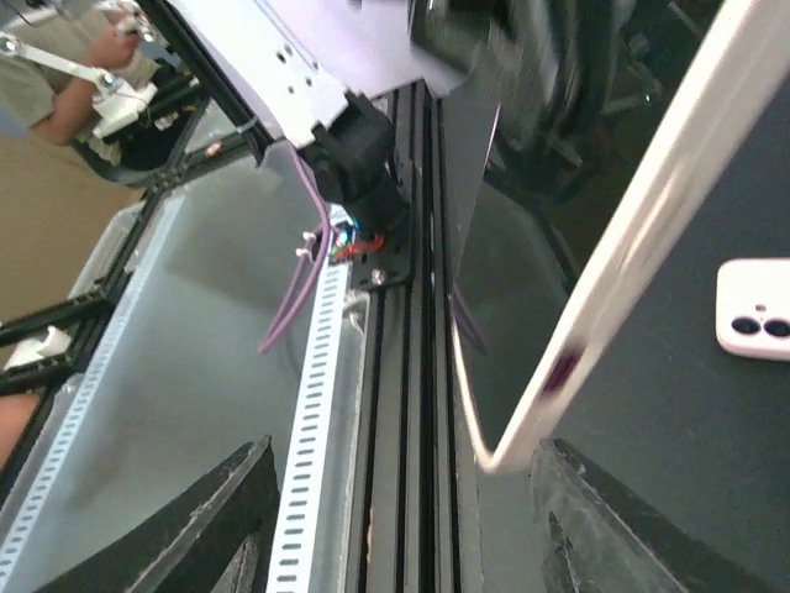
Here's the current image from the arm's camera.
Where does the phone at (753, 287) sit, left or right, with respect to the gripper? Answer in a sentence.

To line up with the phone at (753, 287), the gripper must shift right.

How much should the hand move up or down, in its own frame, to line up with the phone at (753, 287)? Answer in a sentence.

For the arm to point straight at the phone at (753, 287), its up/down shift in the gripper frame is 6.7 cm down.

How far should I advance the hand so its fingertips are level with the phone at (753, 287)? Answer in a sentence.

In the gripper's forward direction, the gap from the tips to the phone at (753, 287) measures 23.5 cm.

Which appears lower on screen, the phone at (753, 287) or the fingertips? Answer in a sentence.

The fingertips are lower in the photo.

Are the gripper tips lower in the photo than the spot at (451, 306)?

Yes.

